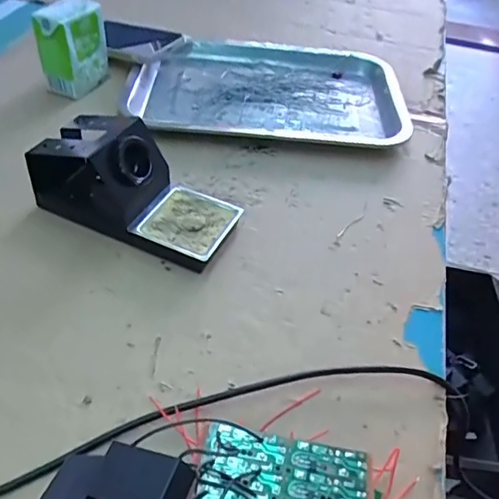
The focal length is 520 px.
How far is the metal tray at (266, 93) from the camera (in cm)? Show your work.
Endpoints: (127, 78), (404, 101)
True span: about 31.9 cm
Apparent span = sqrt((404 - 127)^2 + (101 - 78)^2) = 278 px
Depth = focal length * true span / apparent span = 520 * 31.9 / 278 = 59.7 cm
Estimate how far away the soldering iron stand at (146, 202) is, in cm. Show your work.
Endpoints: (37, 143), (235, 225)
True span: about 17.4 cm
Apparent span = sqrt((235 - 37)^2 + (225 - 143)^2) = 214 px
Depth = focal length * true span / apparent span = 520 * 17.4 / 214 = 42.3 cm
